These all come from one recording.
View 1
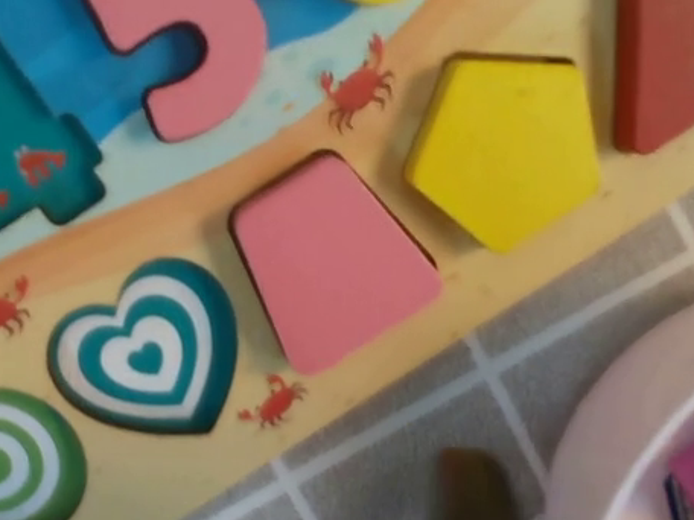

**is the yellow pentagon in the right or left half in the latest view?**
Right

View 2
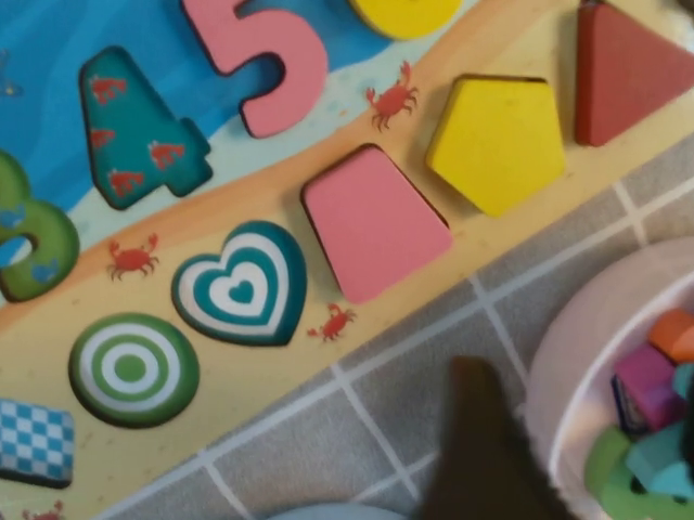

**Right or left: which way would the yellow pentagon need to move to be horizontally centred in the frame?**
Left

